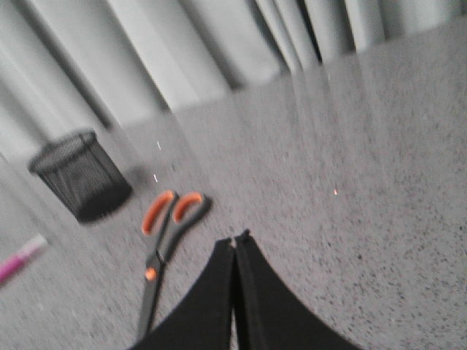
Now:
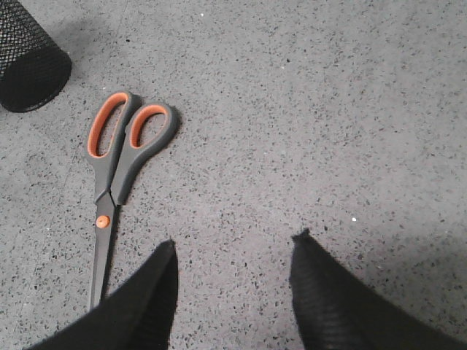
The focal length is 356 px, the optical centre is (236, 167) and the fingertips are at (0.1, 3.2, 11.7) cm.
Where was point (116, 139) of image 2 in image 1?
[163, 219]
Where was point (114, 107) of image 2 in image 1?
[162, 203]
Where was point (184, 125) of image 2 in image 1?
[214, 203]
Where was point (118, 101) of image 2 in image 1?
[165, 198]
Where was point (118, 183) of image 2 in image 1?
[164, 245]
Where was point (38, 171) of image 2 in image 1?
[101, 255]
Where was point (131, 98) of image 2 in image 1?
[175, 192]
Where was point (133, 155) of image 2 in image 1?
[175, 226]
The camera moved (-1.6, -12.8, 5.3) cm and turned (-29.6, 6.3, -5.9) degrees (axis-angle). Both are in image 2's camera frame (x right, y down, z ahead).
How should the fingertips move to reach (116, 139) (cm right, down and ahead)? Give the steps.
In image 1: (163, 219)
Lens distortion: small
Corrected for the turn = (163, 219) rotated by (29.6, -6.3, 5.9) degrees = (118, 16)
Shift in y = 16 - 139 = -123 px
Pixels from centre = 16 - 167 = -151 px
Depth = (focal length * move down - pixels from centre * move ahead) / shift = (356 * (-12.8) - (-151) * 5.3) / (-123) = (-4556.8 - (-800.3)) / (-123) = -3756.5 / (-123) = 30.5 cm
Right of the camera = (x - centre x) * depth / focal length = (116 - 236) * 30.5 / 356 = -10.3 cm
Down from the camera = (y - centre y) * depth / focal length = (139 - 167) * 30.5 / 356 = -2.4 cm
From the fingertips = (right, down, depth) - fingertips = (-10.3, -2.4, 30.5) - (0.1, 3.2, 11.7) = (-10.4, -5.6, 18.8) cm
Between the fingers? no
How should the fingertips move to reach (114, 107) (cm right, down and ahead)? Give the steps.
In image 1: (162, 203)
Lens distortion: small
Corrected for the turn = (162, 203) rotated by (29.6, -6.3, 5.9) degrees = (117, -4)
Shift in y = -4 - 107 = -111 px
Pixels from centre = -4 - 167 = -171 px
Depth = (focal length * move down - pixels from centre * move ahead) / shift = (356 * (-12.8) - (-171) * 5.3) / (-111) = (-4556.8 - (-906.3)) / (-111) = -3650.5 / (-111) = 32.9 cm
Right of the camera = (x - centre x) * depth / focal length = (114 - 236) * 32.9 / 356 = -11.3 cm
Down from the camera = (y - centre y) * depth / focal length = (107 - 167) * 32.9 / 356 = -5.5 cm
From the fingertips = (right, down, depth) - fingertips = (-11.3, -5.5, 32.9) - (0.1, 3.2, 11.7) = (-11.4, -8.7, 21.2) cm
Between the fingers? no
